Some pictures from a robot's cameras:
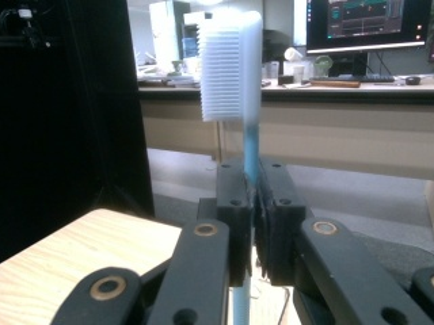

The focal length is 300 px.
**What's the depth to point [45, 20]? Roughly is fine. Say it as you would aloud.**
one hundred twenty-four centimetres

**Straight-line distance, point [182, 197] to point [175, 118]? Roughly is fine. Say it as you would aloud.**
sixty centimetres

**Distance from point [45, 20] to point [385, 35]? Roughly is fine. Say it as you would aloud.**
one hundred sixty-four centimetres

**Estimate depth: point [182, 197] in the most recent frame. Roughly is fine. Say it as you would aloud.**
two hundred eighteen centimetres

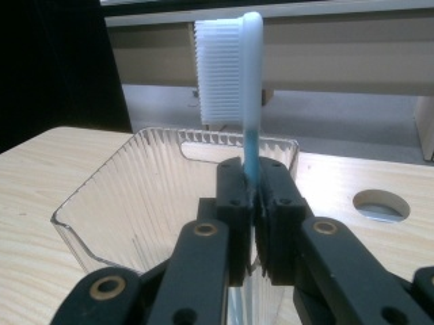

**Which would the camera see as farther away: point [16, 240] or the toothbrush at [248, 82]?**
point [16, 240]

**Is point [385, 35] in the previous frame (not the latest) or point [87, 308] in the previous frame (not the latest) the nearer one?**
point [87, 308] in the previous frame (not the latest)

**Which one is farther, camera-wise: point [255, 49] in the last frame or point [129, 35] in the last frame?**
point [129, 35] in the last frame

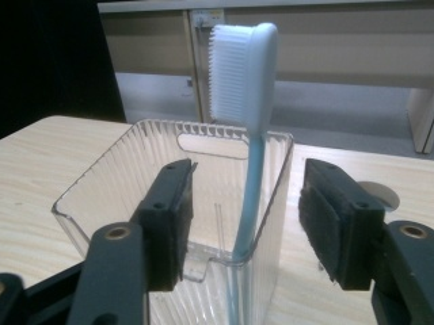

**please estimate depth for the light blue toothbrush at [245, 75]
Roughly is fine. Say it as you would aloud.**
eight centimetres

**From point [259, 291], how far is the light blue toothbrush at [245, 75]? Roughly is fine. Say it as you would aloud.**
twelve centimetres

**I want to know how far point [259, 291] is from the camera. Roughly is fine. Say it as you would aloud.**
fifteen centimetres

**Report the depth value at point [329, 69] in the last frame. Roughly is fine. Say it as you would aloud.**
one hundred thirty-seven centimetres

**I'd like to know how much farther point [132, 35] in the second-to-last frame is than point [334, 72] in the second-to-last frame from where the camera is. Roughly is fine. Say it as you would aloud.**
thirty-nine centimetres

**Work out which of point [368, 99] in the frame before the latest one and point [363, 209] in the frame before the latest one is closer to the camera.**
point [363, 209] in the frame before the latest one

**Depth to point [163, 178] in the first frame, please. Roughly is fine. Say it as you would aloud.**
two hundred fifty-four centimetres

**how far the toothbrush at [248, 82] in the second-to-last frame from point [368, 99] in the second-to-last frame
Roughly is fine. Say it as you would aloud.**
two hundred thirty-three centimetres

